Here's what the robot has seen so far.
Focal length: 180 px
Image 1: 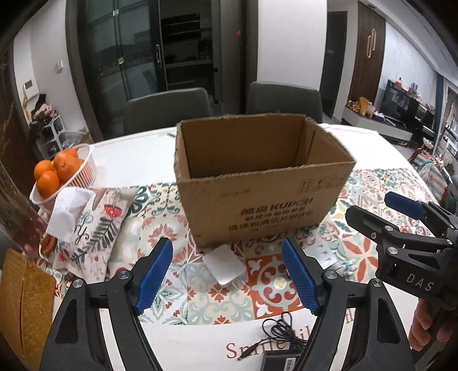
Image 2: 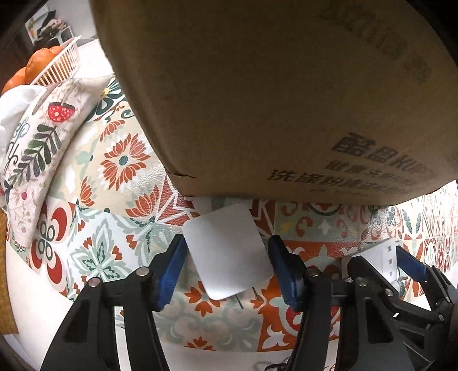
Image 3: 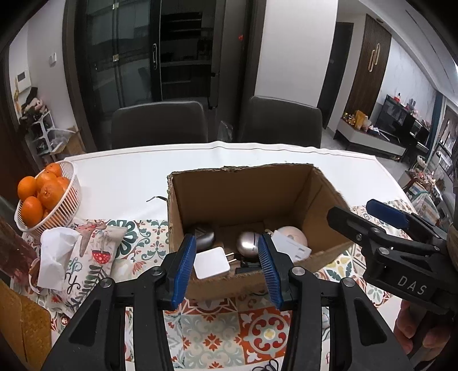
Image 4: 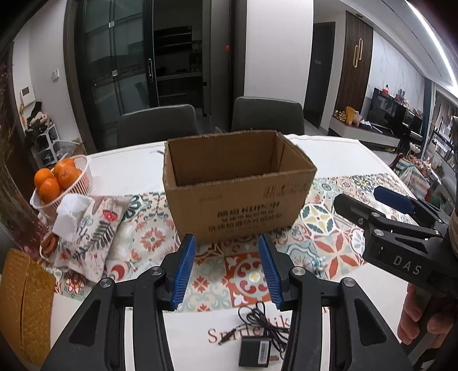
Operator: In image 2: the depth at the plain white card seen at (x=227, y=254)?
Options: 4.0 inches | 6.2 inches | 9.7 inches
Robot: 4.0 inches
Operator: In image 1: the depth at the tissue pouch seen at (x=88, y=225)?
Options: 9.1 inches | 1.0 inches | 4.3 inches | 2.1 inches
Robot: 9.1 inches
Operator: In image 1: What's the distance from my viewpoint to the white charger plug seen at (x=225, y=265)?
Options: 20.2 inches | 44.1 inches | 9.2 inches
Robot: 9.2 inches
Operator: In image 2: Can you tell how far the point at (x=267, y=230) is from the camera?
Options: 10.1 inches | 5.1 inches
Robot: 5.1 inches
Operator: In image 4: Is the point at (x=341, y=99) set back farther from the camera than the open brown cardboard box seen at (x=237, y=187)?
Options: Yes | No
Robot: Yes
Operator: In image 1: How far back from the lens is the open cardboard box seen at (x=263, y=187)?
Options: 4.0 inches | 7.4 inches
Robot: 7.4 inches
